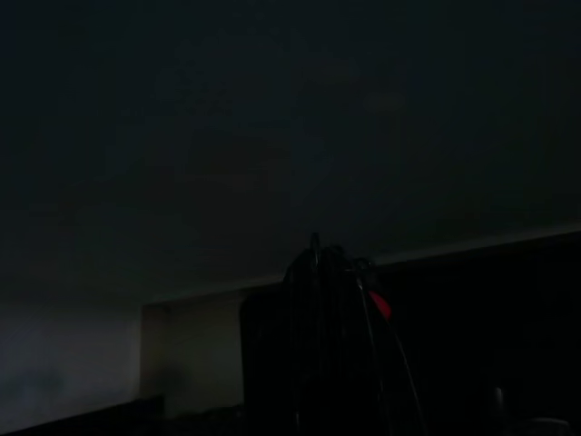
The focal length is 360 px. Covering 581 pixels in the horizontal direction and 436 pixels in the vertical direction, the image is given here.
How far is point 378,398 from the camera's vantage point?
0.06 meters

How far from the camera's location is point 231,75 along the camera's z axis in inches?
6.80

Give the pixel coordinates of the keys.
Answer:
(363, 281)

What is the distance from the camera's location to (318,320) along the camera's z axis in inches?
2.98
